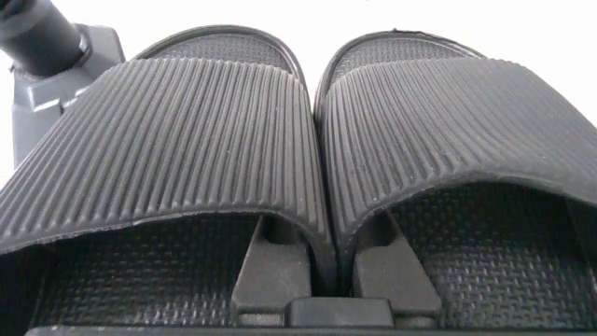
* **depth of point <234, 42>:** 15.3 cm
